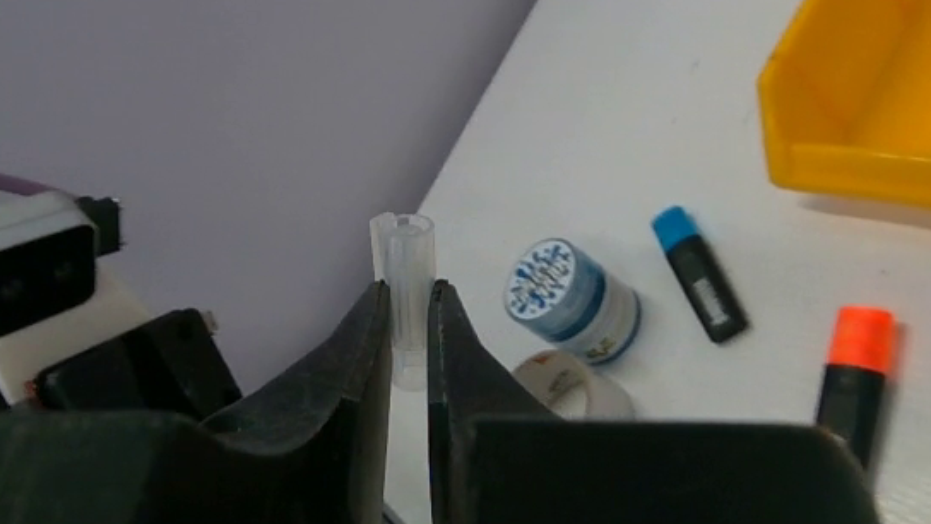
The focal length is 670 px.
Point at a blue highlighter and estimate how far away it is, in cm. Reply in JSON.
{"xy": [697, 273], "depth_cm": 42.0}
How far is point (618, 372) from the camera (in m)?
0.445
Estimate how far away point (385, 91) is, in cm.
79.3
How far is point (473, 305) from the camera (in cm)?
60.4
